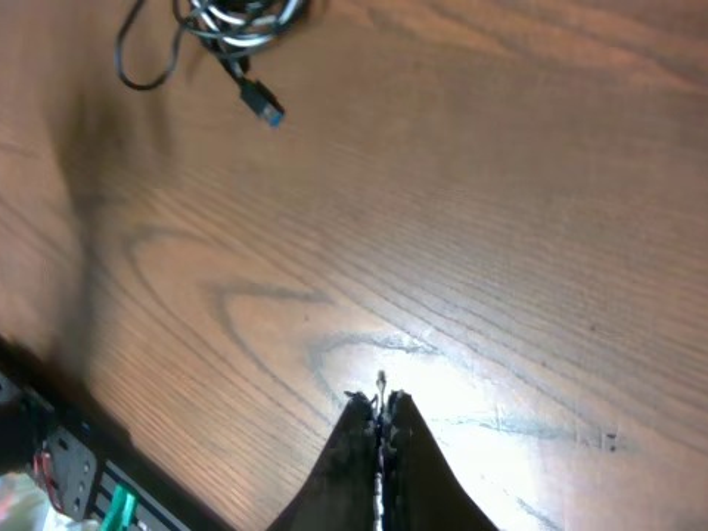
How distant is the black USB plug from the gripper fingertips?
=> The straight-line distance between the gripper tips and the black USB plug is 30.8 cm.
